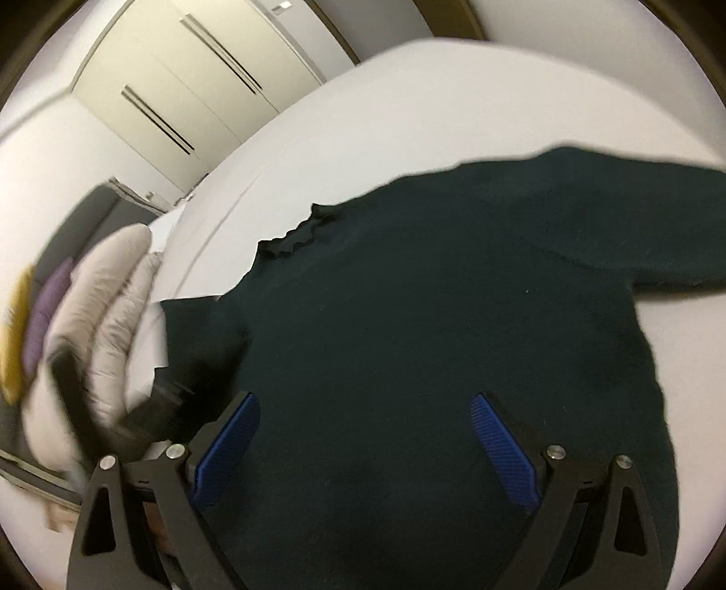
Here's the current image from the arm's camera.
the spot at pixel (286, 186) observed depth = 45.6 cm
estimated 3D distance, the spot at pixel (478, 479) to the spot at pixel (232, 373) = 25.0 cm
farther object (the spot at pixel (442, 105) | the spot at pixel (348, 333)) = the spot at pixel (442, 105)
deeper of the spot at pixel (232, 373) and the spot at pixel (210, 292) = the spot at pixel (210, 292)
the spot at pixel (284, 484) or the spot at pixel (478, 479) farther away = the spot at pixel (284, 484)
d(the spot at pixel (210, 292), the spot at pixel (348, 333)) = 33.2 cm
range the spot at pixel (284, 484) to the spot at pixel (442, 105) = 50.4 cm
